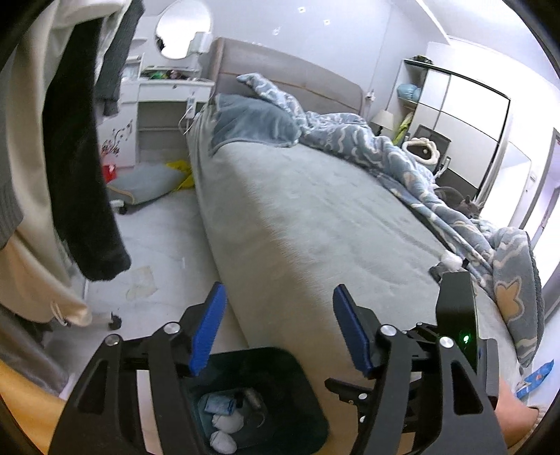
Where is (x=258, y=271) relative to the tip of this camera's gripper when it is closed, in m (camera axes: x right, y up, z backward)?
(-0.040, -0.048, -0.311)

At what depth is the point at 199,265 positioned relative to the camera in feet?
2.65

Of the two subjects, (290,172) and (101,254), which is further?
(290,172)

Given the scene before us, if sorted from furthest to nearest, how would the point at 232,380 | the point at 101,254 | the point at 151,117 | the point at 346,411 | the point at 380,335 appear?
the point at 151,117
the point at 232,380
the point at 101,254
the point at 346,411
the point at 380,335

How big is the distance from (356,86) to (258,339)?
2347mm

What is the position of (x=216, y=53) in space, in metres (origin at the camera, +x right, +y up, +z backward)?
(-0.435, 1.252, -1.080)

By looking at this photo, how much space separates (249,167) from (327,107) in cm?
149.5

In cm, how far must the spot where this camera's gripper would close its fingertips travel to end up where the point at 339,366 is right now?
20.7

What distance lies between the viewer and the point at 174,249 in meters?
0.83

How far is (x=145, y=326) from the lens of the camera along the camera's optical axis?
1.756ft

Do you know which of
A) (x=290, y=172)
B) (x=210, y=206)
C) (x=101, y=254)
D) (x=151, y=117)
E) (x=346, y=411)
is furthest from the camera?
(x=151, y=117)

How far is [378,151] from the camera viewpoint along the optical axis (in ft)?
2.85

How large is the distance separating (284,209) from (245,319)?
29.0 cm

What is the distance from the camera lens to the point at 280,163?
26.07 inches

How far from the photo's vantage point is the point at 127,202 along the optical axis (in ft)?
2.93

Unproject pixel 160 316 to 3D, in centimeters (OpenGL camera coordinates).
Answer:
(-38.0, -27.3, -58.3)

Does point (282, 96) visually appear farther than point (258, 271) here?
Yes

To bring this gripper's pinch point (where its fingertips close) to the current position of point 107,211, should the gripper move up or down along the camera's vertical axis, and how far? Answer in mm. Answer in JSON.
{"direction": "up", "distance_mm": 71}

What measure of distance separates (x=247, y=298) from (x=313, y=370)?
9.75 inches

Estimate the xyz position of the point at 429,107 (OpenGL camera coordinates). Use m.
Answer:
(1.743, 1.422, -1.704)

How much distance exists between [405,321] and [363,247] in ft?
0.55

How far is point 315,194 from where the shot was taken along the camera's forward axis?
527 millimetres

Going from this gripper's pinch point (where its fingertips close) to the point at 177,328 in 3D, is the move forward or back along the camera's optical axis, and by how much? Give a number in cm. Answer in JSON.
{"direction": "back", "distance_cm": 5.7}

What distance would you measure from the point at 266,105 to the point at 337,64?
54.59 inches

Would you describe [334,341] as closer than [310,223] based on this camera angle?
Yes

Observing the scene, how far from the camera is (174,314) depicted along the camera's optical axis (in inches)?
23.90

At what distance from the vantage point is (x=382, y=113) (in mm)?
2005
